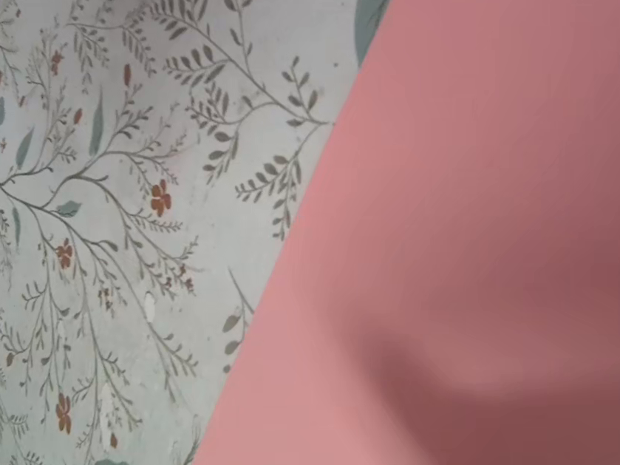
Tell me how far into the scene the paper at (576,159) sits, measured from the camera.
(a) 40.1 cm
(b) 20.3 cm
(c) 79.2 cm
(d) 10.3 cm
(d)
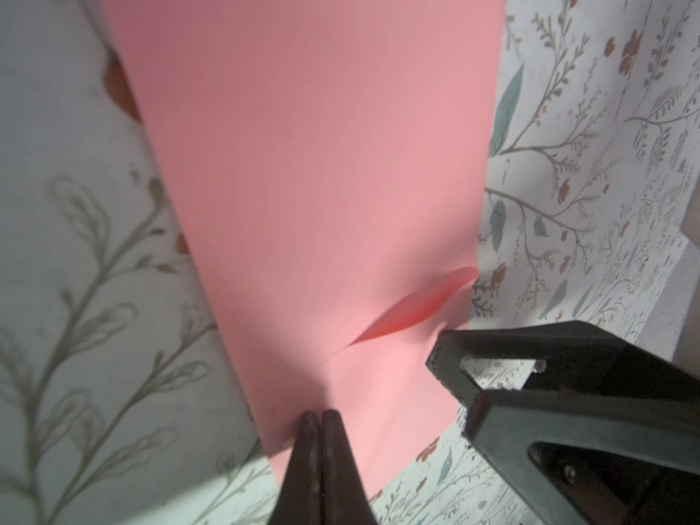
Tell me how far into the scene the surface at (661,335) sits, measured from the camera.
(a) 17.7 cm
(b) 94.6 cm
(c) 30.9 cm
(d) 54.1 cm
(d)
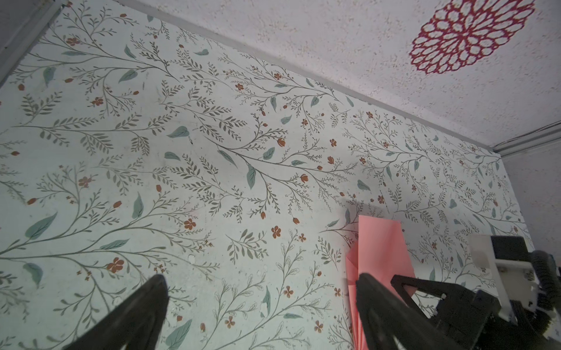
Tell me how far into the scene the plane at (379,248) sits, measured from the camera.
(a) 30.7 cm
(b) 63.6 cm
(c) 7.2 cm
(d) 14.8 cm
(a)
